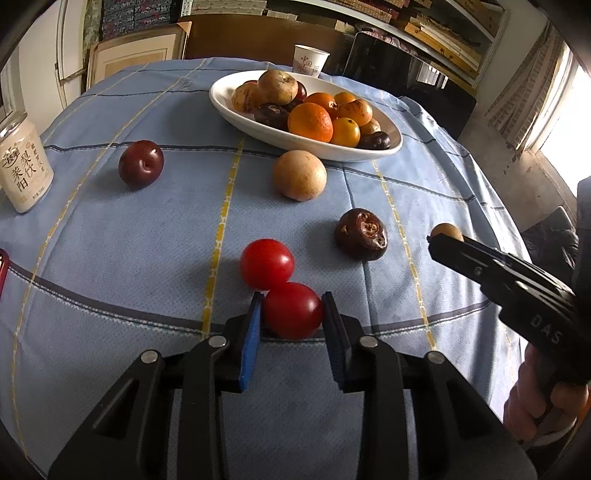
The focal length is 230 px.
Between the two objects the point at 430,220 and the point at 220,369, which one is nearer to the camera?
the point at 220,369

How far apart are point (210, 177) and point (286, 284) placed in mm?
119

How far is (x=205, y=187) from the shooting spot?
6.77 inches

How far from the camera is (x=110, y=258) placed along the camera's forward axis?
0.391 ft

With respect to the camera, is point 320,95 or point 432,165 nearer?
point 320,95

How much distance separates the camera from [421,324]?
0.148 meters

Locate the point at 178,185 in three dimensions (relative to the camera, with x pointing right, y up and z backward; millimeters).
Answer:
(-94, 48, -167)

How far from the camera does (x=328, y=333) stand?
9.9 cm

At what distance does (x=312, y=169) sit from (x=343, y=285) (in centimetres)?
9.0

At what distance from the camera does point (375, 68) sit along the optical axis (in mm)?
1855

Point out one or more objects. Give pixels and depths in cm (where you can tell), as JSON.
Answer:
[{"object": "white can", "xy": [23, 166]}, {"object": "dark red plum", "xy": [141, 163], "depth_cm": 13.9}, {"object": "tan round fruit", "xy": [299, 174], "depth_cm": 16.6}]

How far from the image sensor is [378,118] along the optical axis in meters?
0.298

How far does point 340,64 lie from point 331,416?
1406mm

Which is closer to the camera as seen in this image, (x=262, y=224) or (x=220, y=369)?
(x=220, y=369)

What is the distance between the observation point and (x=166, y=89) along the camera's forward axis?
27.3 cm

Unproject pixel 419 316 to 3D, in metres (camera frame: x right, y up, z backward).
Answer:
(0.101, -0.057, -0.152)

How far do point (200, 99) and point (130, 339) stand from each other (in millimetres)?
314

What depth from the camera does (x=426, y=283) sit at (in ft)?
0.565
